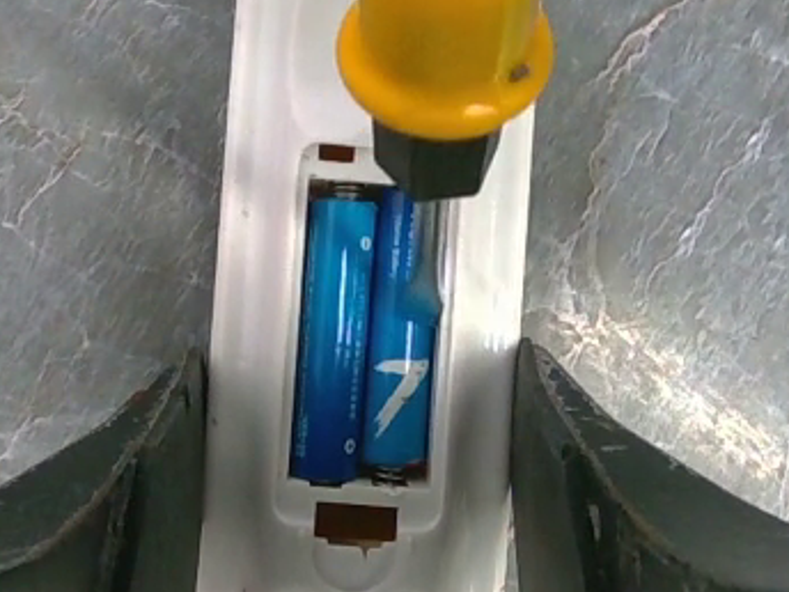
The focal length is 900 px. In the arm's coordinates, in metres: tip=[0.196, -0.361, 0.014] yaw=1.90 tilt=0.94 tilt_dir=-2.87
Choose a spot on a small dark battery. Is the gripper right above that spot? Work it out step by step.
Small dark battery: at (342, 216)
Going straight down, the gripper lands at: (364, 376)
Error right in the image ≈ -0.004 m
Error up in the image ≈ 0.025 m
Image right, in the arm's axes = (cos(yaw), sin(yaw)) = (cos(1.90), sin(1.90)) = (-0.323, 0.946)
Image up, in the arm's axes = (-sin(yaw), cos(yaw)) = (-0.946, -0.323)
Move = error right * image right + error up * image up = -0.004 * (-0.323, 0.946) + 0.025 * (-0.946, -0.323) = (-0.022, -0.012) m
Target = tip + move = (0.196, -0.361) + (-0.022, -0.012) = (0.174, -0.373) m
Length of the move = sqrt((-0.022)^2 + (-0.012)^2) = 0.025 m
Lined up (within 0.02 m)? 0.025 >= 0.02, so no
